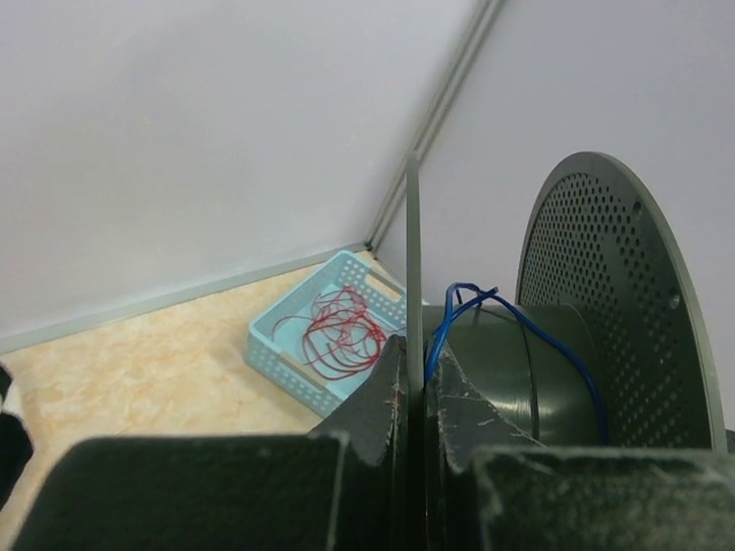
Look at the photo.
- Could you estimate how far the spot at (139, 147) is from the camera? Reply in plain English.
- 64.5 cm or so.
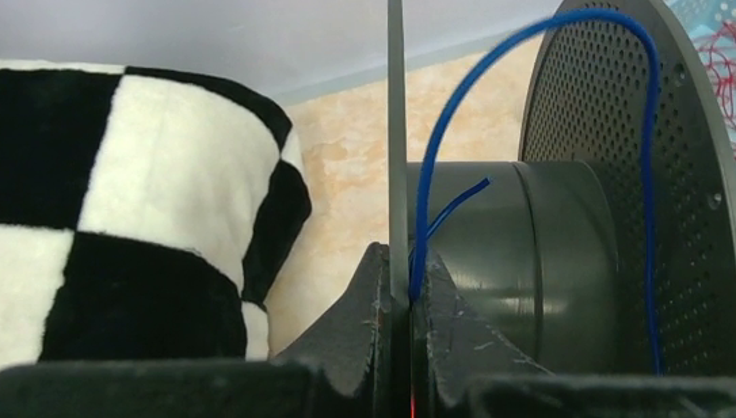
- Could you estimate how far the spot at (469, 133) is from the camera? Reply in plain English.
- 63.1 cm or so.
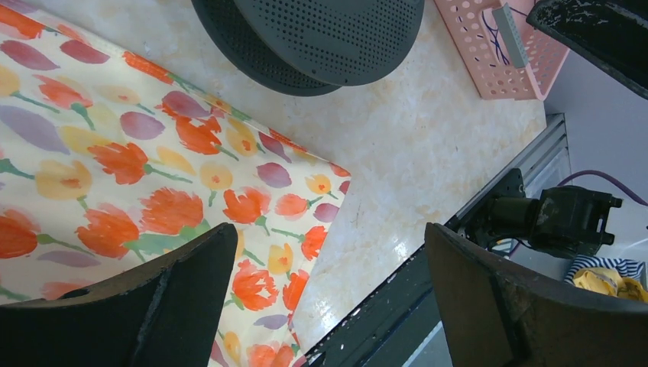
- Could you estimate how far the spot at (134, 92) is from the camera? Reply in plain English.
- 22.7 cm or so.
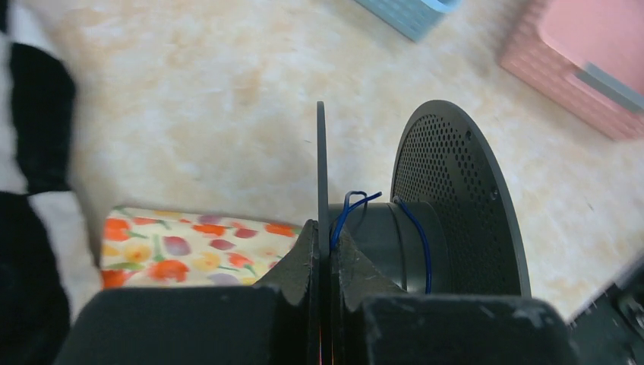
- Could you estimate how far the spot at (474, 20) is from the camera? Reply in plain English.
- 41.6 cm or so.
